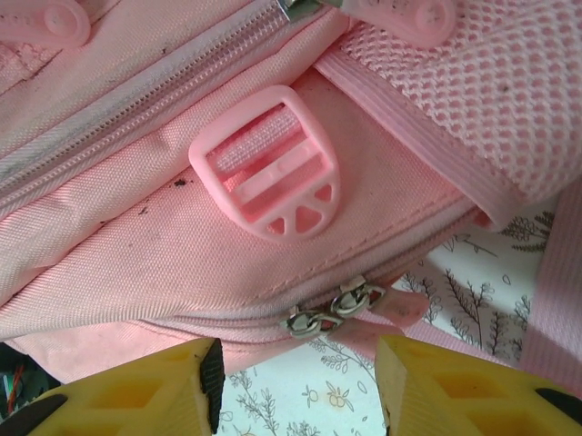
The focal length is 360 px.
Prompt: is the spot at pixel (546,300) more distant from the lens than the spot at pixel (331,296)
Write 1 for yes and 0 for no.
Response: 1

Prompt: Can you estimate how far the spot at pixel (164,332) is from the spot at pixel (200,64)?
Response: 0.087 m

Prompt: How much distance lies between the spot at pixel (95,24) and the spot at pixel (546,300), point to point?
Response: 0.190 m

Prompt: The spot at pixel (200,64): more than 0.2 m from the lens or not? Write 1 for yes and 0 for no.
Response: 0

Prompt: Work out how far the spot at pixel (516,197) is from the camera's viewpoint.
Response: 0.092 m

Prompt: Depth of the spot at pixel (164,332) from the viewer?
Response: 0.121 m

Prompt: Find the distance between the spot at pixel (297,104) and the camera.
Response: 0.091 m

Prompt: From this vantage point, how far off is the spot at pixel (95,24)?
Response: 0.105 m

